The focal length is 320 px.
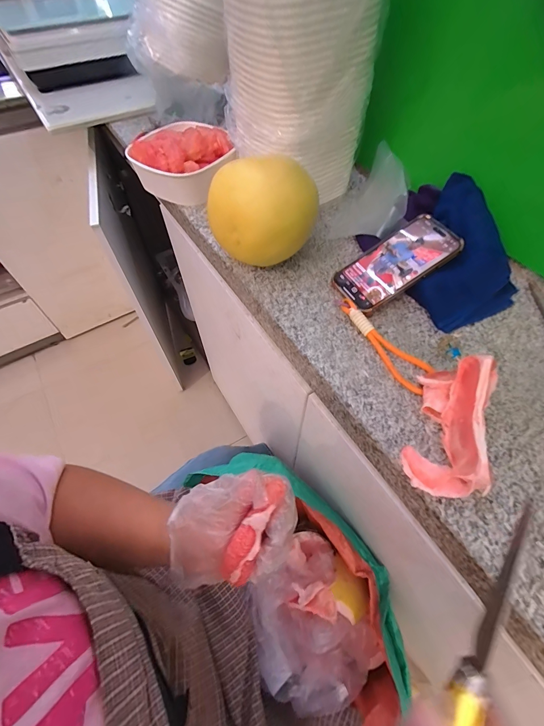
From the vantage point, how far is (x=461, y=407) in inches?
11.49

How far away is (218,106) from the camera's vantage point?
49.5 cm

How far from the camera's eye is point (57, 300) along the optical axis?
111.1cm

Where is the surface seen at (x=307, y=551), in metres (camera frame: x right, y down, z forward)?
(0.061, 0.323, 0.546)

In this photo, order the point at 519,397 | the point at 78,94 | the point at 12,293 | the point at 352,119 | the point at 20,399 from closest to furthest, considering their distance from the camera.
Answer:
the point at 519,397 < the point at 352,119 < the point at 78,94 < the point at 12,293 < the point at 20,399

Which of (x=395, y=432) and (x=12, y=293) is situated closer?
(x=395, y=432)

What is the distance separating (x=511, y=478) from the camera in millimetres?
286

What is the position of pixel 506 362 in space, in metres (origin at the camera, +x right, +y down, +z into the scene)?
(0.260, -0.001, 0.353)

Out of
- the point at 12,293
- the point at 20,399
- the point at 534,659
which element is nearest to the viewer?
the point at 534,659

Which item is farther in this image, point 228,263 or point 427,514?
point 228,263

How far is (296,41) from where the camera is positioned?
12.94 inches

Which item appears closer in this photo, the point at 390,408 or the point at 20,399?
the point at 390,408

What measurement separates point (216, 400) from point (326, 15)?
3.414 ft

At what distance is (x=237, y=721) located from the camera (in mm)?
368

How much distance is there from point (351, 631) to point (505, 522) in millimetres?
355

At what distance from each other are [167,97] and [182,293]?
545mm

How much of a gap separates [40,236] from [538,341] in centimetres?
119.6

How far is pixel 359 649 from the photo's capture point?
0.467 metres

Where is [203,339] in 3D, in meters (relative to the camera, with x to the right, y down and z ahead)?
(-0.221, -0.074, 1.031)

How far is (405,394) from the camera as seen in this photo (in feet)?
1.095

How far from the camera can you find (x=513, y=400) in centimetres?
32.8

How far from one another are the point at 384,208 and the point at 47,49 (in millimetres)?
653

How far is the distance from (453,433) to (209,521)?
8.91 inches
